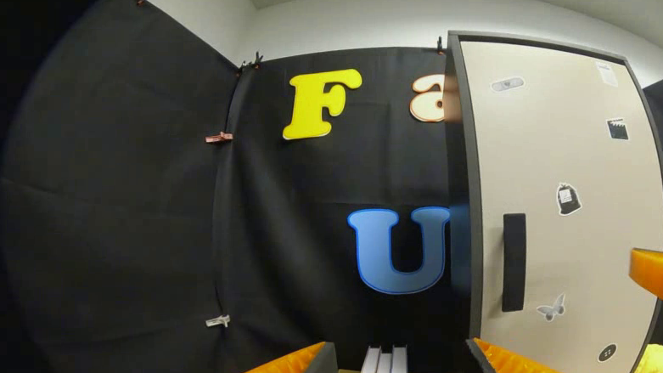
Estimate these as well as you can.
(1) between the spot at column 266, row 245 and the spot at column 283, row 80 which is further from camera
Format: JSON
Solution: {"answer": "spot at column 283, row 80"}
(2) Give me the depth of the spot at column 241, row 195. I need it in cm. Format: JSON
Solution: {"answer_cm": 89.5}
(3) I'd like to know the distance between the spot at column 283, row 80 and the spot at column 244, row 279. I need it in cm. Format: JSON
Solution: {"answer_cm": 81.6}
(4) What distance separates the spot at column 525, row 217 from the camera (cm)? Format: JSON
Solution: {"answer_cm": 26.8}
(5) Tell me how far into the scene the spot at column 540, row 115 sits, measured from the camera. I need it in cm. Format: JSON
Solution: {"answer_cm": 28.3}
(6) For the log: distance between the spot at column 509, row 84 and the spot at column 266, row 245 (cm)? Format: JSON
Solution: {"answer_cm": 80.0}
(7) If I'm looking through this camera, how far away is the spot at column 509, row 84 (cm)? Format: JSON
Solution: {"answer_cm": 30.7}
